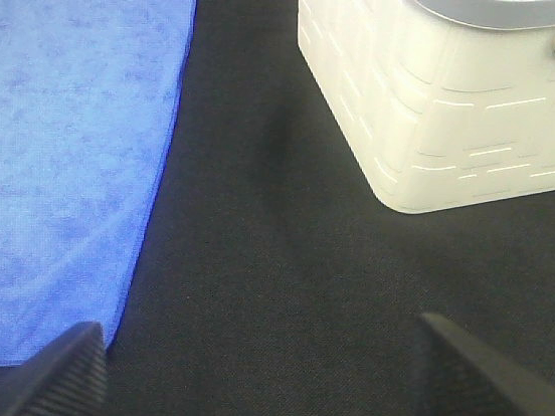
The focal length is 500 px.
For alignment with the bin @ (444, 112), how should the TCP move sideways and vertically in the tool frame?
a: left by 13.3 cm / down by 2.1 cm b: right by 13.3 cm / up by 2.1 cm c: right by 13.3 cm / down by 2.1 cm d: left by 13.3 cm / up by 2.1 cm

b: right by 13.3 cm / up by 2.1 cm

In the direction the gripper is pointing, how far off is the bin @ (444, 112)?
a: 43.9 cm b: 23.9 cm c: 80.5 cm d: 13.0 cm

b: 23.9 cm

